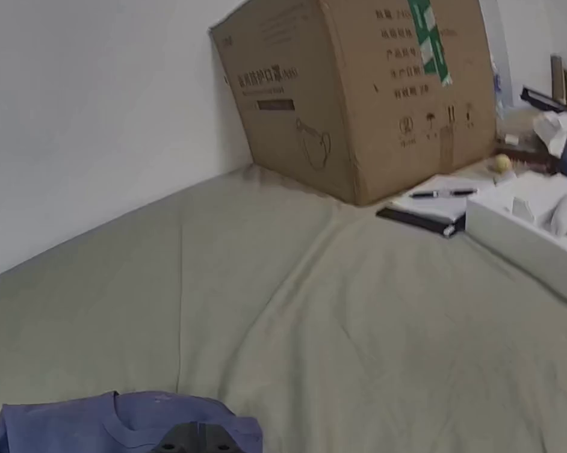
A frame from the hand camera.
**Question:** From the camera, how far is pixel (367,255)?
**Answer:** 541mm.

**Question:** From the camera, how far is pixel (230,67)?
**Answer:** 1035mm.

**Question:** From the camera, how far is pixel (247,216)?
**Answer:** 782mm.

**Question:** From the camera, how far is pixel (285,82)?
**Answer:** 791mm.

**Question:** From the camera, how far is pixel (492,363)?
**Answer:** 316mm.

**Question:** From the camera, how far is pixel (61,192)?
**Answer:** 938mm.

